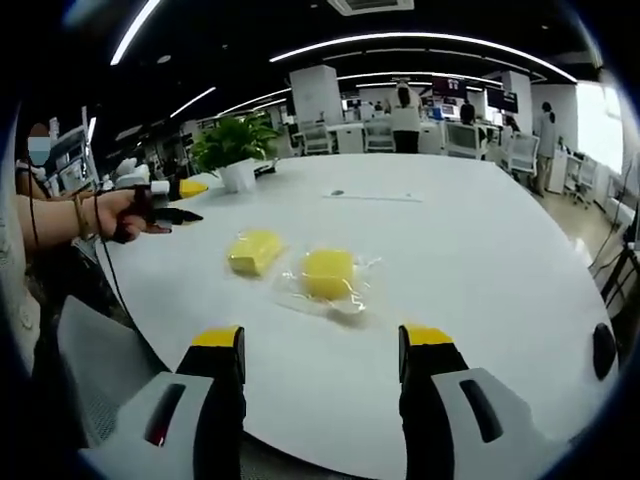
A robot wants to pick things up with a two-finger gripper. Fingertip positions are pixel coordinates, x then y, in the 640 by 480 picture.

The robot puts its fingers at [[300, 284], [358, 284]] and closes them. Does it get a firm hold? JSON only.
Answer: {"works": true}

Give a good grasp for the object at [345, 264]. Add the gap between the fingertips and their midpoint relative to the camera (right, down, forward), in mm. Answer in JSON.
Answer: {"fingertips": [[300, 290], [360, 279]], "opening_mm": 90, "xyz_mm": [13, 72, 307]}

